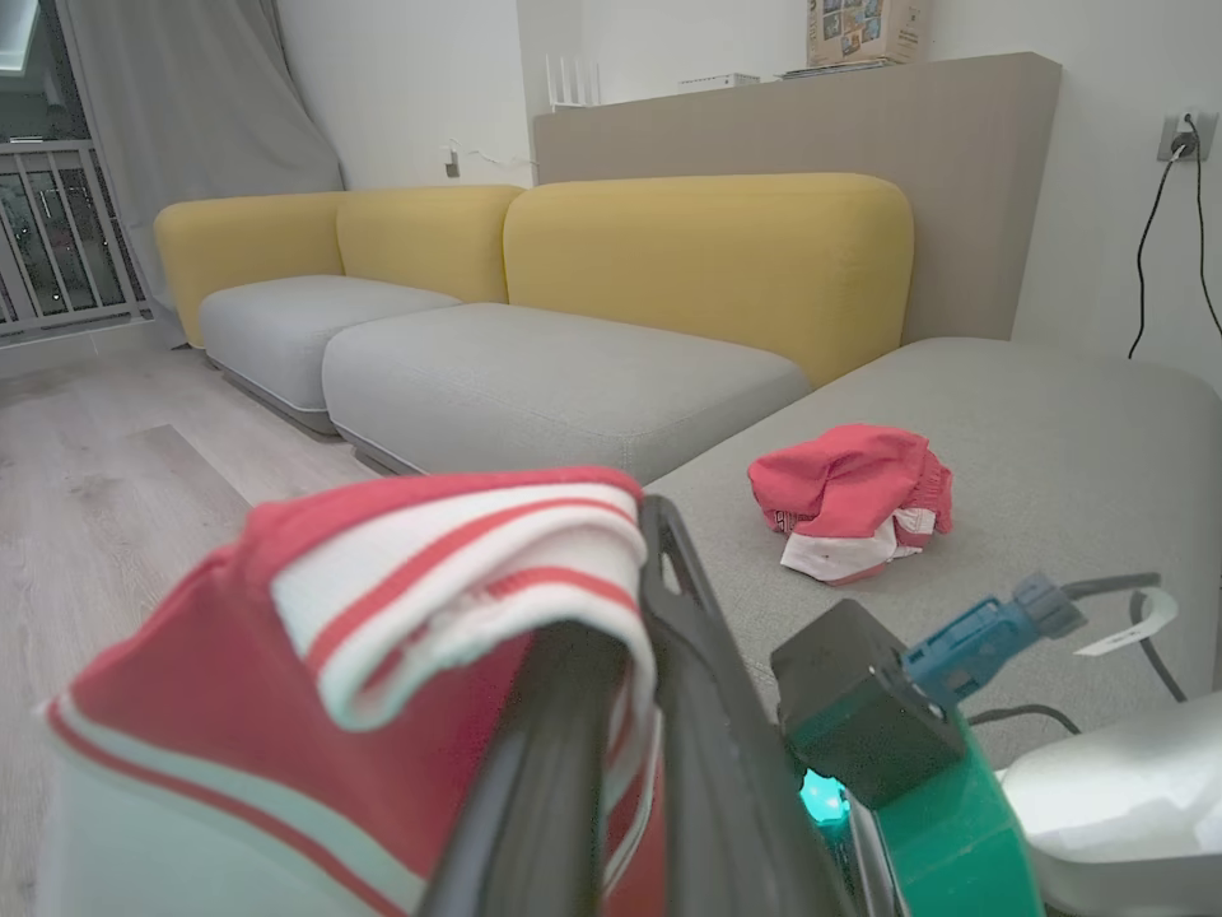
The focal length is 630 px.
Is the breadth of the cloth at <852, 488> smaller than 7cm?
No.

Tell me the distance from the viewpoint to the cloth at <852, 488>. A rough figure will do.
51cm.

